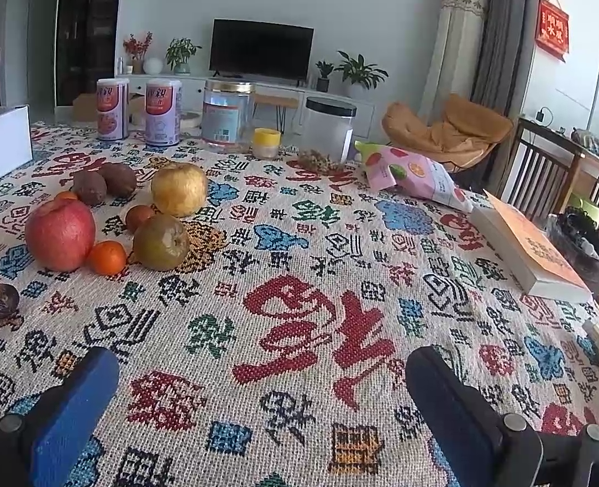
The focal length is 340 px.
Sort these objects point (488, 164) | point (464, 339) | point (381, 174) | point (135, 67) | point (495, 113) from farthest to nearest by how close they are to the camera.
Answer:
point (135, 67) > point (488, 164) > point (495, 113) > point (381, 174) > point (464, 339)

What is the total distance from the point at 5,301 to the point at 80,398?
0.624 feet

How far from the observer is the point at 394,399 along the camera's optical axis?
8.11 inches

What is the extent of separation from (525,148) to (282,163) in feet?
6.847

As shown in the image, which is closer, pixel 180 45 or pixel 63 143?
pixel 63 143

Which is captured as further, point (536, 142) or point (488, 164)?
point (488, 164)

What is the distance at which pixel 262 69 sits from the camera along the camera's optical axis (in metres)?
2.664

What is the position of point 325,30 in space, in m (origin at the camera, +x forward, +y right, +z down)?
(2.486, 0.266, -1.800)

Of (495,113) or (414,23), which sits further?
(414,23)

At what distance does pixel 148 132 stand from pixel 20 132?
0.231 m

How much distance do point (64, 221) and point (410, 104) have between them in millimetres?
3012

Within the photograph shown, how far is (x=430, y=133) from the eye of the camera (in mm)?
2067

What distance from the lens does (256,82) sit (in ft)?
8.945

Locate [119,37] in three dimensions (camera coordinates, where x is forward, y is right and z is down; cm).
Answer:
(239.2, -159.4, -192.7)

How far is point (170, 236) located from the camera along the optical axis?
259mm

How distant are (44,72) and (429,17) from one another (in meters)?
4.327

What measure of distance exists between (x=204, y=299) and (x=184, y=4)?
3195 millimetres

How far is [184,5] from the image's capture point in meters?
2.389

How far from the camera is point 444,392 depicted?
0.081 m

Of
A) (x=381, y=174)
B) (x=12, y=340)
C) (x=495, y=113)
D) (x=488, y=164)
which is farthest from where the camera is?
(x=488, y=164)

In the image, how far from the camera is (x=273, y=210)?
0.404m

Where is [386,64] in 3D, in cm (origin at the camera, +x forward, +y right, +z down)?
(258.2, 78.5, -153.0)

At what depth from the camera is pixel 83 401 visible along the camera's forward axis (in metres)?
0.071
